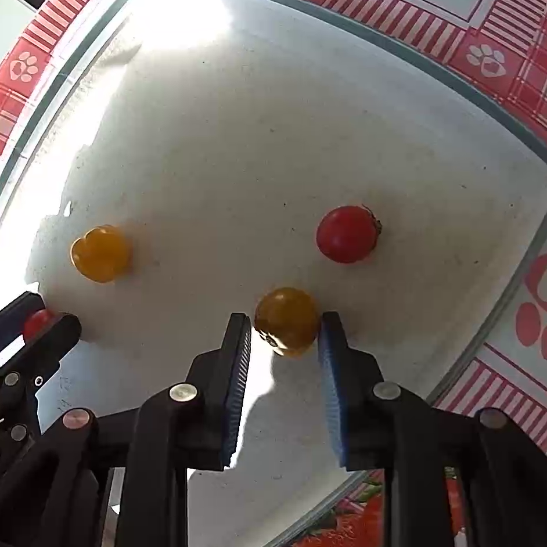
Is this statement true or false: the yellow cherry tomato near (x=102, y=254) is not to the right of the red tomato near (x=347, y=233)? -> true
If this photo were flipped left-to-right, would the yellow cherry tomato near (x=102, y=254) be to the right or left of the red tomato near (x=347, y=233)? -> right
